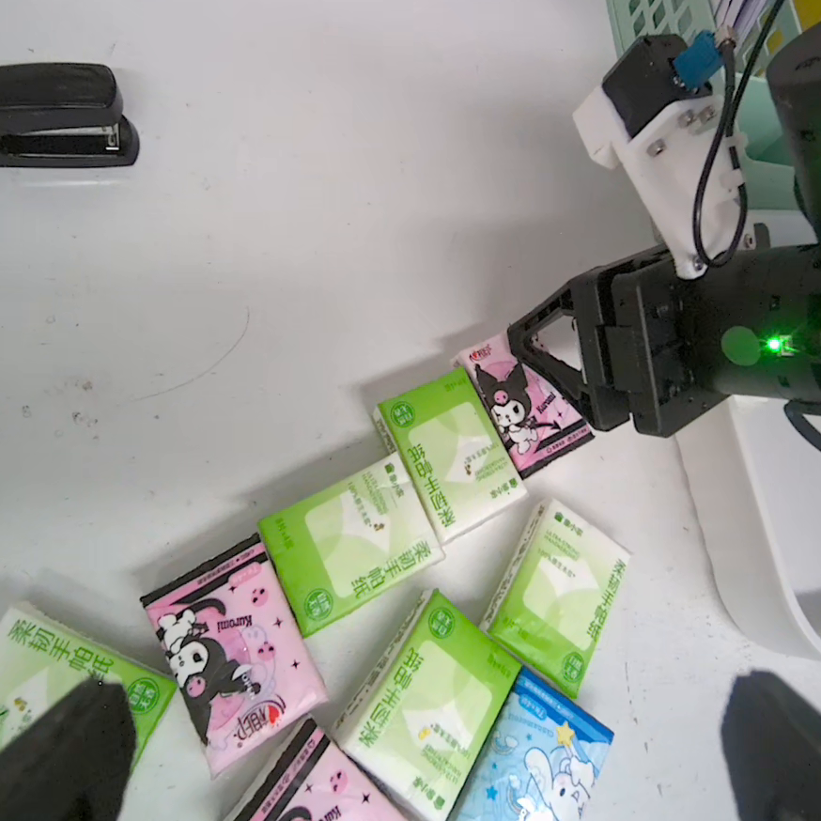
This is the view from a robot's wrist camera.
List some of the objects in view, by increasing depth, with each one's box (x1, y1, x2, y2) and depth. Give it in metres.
pink tissue pack: [142, 536, 328, 774], 0.263 m
green tissue pack: [259, 453, 441, 636], 0.290 m
green tissue pack: [484, 499, 630, 699], 0.306 m
green tissue pack: [374, 368, 525, 543], 0.318 m

